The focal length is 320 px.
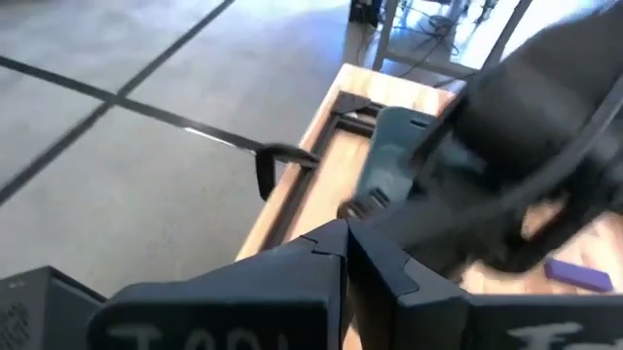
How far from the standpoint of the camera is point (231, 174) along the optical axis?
148.6 centimetres

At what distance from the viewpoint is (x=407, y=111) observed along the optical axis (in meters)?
0.484

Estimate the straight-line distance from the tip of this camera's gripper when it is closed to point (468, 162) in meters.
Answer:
0.092

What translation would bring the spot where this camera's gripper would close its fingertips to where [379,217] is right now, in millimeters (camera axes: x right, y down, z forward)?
(23, 1, 55)

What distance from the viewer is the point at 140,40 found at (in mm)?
2102

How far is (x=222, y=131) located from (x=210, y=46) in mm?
818

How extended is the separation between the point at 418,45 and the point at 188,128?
1.505 meters

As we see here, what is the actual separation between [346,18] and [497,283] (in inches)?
94.44

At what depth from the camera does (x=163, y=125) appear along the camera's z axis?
1.646 meters

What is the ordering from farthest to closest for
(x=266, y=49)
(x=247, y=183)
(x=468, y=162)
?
(x=266, y=49), (x=247, y=183), (x=468, y=162)

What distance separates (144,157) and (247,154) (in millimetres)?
494

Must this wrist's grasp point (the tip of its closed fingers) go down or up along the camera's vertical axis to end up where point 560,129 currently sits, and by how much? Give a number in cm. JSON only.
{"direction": "up", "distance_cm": 3.9}

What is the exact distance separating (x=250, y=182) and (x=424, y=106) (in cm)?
101.3

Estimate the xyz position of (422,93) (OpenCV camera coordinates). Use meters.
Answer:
(0.215, -0.168, 0.625)

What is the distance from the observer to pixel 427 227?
0.148 metres

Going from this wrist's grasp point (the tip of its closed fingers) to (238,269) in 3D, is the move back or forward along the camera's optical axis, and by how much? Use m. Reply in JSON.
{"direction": "back", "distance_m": 0.047}

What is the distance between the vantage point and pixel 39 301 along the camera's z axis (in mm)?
606

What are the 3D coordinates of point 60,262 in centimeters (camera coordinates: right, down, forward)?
(-97.8, 32.3, 120.2)

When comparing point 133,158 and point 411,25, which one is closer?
point 133,158

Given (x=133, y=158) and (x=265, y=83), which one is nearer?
(x=133, y=158)

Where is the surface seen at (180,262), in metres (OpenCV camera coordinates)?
(-0.523, 0.327, 1.226)

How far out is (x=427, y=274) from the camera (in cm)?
6.6

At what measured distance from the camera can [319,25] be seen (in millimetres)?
2321

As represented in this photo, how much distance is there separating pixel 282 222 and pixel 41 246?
1328 millimetres

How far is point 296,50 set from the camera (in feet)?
6.957

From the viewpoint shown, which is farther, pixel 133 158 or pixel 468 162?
pixel 133 158

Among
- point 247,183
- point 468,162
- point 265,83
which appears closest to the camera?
point 468,162
